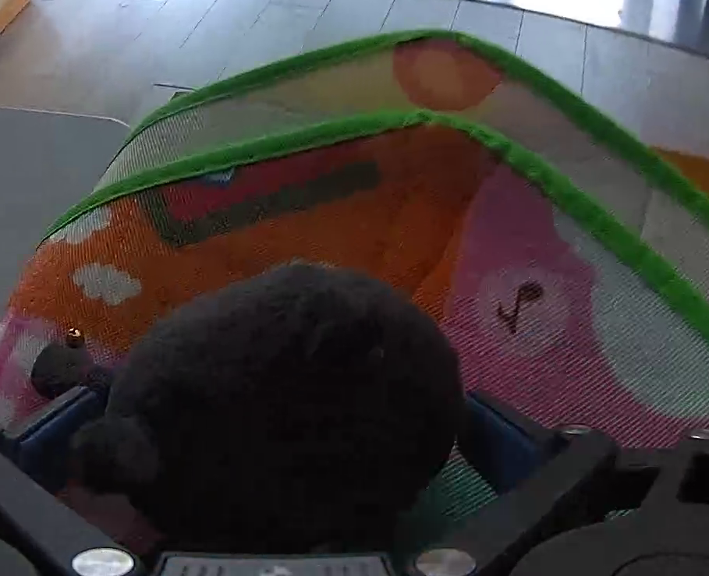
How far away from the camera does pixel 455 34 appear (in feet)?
0.776

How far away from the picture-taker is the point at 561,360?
0.585ft

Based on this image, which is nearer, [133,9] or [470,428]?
[470,428]

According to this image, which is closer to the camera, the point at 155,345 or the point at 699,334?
the point at 155,345

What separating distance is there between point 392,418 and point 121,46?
1257 mm

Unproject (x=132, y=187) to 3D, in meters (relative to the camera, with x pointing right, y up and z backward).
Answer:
(-0.090, 0.041, -0.223)

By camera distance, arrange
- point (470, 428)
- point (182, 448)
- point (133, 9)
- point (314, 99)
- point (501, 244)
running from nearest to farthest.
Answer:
point (182, 448) < point (470, 428) < point (501, 244) < point (314, 99) < point (133, 9)

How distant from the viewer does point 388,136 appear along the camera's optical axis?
220mm

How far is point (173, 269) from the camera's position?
20.3cm

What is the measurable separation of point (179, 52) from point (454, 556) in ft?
3.933

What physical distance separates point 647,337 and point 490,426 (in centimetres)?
9.3

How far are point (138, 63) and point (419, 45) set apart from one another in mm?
1030

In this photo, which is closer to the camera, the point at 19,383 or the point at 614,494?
the point at 614,494

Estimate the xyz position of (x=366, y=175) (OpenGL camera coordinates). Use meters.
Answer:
(0.005, 0.042, -0.215)

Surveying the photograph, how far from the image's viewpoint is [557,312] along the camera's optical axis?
0.186 m

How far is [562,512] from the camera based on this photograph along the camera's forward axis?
7.2 cm

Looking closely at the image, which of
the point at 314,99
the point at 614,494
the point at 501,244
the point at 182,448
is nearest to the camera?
the point at 614,494

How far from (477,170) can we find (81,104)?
3.504ft

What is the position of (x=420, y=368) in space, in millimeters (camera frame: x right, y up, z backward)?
(13, -16, -115)

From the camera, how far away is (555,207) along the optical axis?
202 millimetres

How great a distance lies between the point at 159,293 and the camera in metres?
0.199

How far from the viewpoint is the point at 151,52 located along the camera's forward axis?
3.591ft

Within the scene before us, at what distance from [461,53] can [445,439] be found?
0.177 meters
